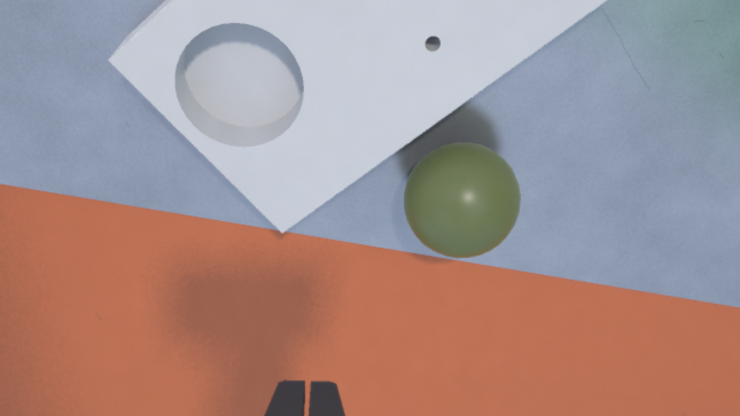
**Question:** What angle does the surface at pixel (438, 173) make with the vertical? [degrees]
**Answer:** Approx. 25°.

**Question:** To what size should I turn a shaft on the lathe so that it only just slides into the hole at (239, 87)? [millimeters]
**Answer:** Approx. 41 millimeters.

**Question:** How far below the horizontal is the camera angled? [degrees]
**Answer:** Approx. 60°.

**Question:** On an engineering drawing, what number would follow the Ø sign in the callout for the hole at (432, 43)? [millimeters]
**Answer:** Approx. 5 millimeters.

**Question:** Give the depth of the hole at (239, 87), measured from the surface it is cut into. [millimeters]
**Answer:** Approx. 16 millimeters.

